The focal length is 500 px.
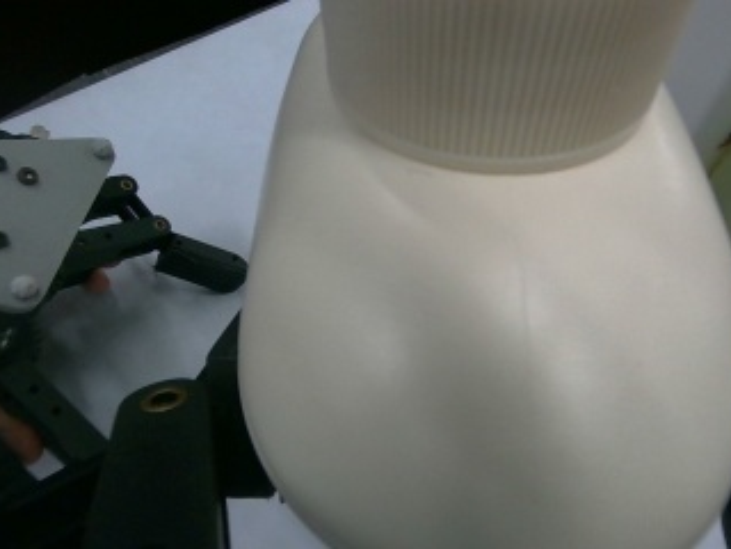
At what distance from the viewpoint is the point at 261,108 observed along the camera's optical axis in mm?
331

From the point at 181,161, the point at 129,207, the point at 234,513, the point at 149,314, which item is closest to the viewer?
the point at 234,513

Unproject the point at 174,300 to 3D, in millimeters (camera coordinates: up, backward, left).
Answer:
(-13, -262, 97)

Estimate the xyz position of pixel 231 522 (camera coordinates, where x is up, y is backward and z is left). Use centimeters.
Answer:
(-10.2, -20.9, 5.5)

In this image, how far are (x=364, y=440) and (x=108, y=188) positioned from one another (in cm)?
20.3

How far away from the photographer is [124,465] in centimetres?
6.7

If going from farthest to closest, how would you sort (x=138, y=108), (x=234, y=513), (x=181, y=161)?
1. (x=138, y=108)
2. (x=181, y=161)
3. (x=234, y=513)

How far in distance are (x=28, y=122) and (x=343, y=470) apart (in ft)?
1.22

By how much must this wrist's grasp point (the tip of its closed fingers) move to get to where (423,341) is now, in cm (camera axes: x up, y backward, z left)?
(-0.2, 5.1, 1.0)

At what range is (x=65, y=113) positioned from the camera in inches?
13.35

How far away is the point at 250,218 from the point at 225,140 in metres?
0.07

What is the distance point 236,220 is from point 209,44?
16.5 cm

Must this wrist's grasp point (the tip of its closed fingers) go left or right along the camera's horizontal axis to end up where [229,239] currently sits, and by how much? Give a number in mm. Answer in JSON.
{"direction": "left", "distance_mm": 92}

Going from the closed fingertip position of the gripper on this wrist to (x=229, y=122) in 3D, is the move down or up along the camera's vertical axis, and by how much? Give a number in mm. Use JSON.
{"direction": "up", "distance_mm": 104}

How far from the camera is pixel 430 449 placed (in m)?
0.06

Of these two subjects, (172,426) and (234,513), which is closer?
(172,426)

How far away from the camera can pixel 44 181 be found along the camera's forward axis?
14.8cm

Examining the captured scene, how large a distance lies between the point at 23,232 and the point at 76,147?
0.03 m

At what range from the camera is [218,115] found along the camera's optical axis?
0.33m

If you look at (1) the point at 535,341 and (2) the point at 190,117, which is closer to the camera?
(1) the point at 535,341

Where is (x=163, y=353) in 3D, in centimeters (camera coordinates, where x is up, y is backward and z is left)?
(-3.8, -24.8, 9.7)

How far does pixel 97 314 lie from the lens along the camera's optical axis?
0.26m

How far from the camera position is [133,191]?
0.23 meters

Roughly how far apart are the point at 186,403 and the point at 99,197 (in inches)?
6.83

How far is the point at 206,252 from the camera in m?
0.24

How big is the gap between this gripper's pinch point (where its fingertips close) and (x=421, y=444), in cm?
5.5

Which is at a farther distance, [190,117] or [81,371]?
[190,117]
